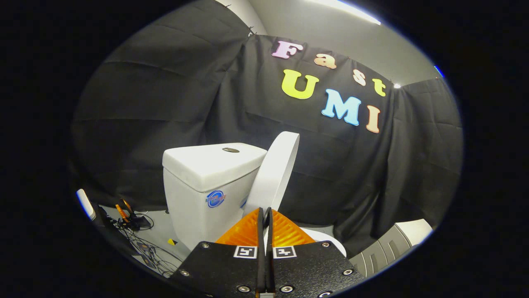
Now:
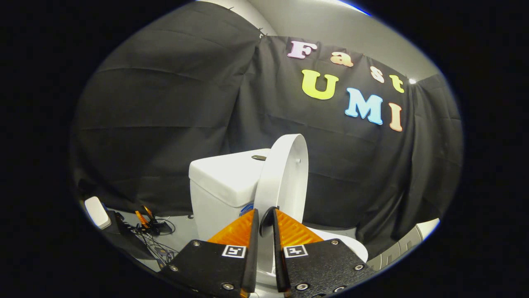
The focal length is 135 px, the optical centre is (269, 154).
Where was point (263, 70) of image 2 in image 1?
[246, 68]
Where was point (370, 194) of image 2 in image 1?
[345, 192]
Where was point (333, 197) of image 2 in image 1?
[307, 194]
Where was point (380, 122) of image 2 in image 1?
[356, 123]
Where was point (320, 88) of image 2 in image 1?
[299, 88]
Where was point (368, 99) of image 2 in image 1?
[347, 101]
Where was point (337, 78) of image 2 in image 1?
[317, 79]
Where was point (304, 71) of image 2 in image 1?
[286, 71]
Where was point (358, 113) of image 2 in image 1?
[335, 113]
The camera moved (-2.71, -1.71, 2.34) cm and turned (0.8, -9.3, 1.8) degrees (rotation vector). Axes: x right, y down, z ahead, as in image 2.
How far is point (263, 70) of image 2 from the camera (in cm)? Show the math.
Match in image 1: (246, 68)
Lens distortion: too large to triangulate
Depth by eye ≈ 98.7 cm
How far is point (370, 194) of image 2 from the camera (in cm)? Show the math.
Match in image 1: (345, 192)
Lens distortion: too large to triangulate
Depth by eye ≈ 96.5 cm
